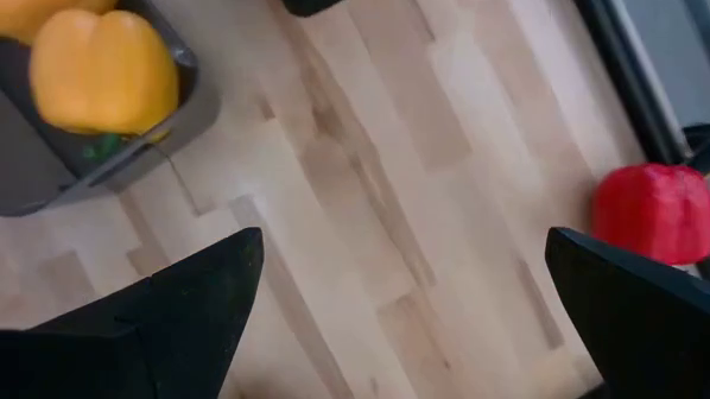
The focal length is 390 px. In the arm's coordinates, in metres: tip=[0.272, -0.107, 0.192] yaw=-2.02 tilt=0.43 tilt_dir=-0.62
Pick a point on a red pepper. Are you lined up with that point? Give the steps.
Red pepper: pixel (655, 213)
Spot straight below the gripper: (371, 223)
Offset right in the picture: about 0.200 m
Offset up in the picture: about 0.010 m
Picture right, in the arm's axes = (cos(yaw), sin(yaw)) = (cos(-2.02), sin(-2.02)) = (-0.434, -0.901)
Picture up, in the arm's axes = (-sin(yaw), cos(yaw)) = (0.901, -0.434)
Move = offset right * picture right + offset up * picture up = 0.200 * (-0.434, -0.901) + 0.010 * (0.901, -0.434) = (-0.078, -0.185) m
New position = tip + move = (0.272, -0.107) + (-0.078, -0.185) = (0.194, -0.292) m
Length of the move = sqrt((-0.078)^2 + (-0.185)^2) = 0.201 m
Lined up (within 0.02 m)? 0.201 >= 0.02, so no
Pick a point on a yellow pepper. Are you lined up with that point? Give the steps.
Yellow pepper: pixel (105, 71)
Spot straight below the gripper: (371, 223)
Offset right in the picture: about -0.158 m
Offset up in the picture: about 0.089 m
Picture right, in the arm's axes = (cos(yaw), sin(yaw)) = (cos(-2.02), sin(-2.02)) = (-0.434, -0.901)
Picture up, in the arm's axes = (-sin(yaw), cos(yaw)) = (0.901, -0.434)
Move = offset right * picture right + offset up * picture up = -0.158 * (-0.434, -0.901) + 0.089 * (0.901, -0.434) = (0.149, 0.104) m
New position = tip + move = (0.272, -0.107) + (0.149, 0.104) = (0.421, -0.003) m
Length of the move = sqrt(0.149^2 + 0.104^2) = 0.182 m
Lined up (within 0.02 m)? 0.182 >= 0.02, so no
